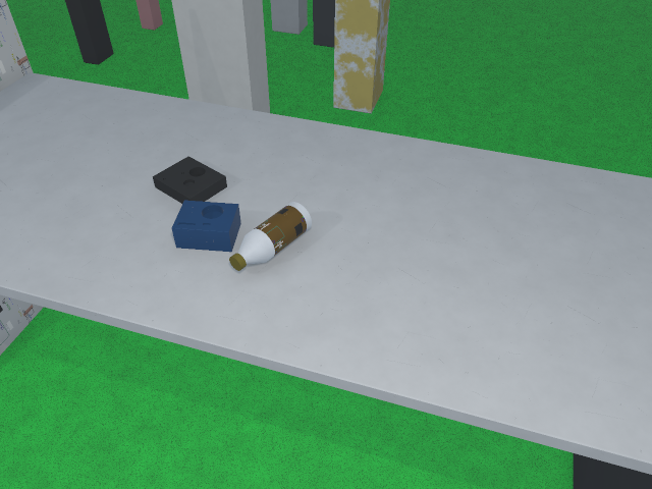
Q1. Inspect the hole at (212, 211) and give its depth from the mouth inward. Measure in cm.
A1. 1.6 cm

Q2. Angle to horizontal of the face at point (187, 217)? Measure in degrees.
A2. 1 deg

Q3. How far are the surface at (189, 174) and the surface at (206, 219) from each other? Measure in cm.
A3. 18.5 cm

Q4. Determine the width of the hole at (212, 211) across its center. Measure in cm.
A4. 4.2 cm

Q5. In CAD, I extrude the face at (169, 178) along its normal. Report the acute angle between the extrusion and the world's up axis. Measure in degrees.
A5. 1 deg

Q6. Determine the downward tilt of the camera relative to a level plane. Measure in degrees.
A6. 43 deg

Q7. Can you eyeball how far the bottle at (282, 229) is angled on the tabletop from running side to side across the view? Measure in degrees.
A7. 50 deg

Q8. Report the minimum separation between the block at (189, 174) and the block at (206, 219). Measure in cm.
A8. 3.2 cm

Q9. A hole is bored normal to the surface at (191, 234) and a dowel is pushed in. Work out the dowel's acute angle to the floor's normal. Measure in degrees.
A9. 89 deg

